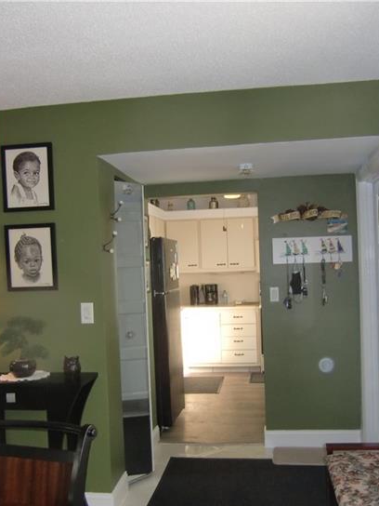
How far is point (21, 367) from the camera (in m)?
2.984
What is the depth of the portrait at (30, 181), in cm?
304.7
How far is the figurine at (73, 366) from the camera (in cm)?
303.1
